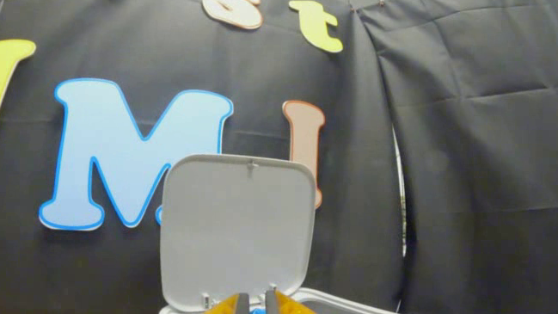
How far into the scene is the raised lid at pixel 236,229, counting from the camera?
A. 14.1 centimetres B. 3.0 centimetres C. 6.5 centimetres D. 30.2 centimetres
D
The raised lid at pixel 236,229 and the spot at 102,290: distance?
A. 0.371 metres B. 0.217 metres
A
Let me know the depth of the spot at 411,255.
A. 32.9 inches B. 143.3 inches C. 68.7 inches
A
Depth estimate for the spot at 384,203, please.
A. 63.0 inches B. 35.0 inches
B
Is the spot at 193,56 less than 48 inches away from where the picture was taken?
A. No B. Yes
B
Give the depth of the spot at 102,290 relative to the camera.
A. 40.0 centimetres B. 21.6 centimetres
A
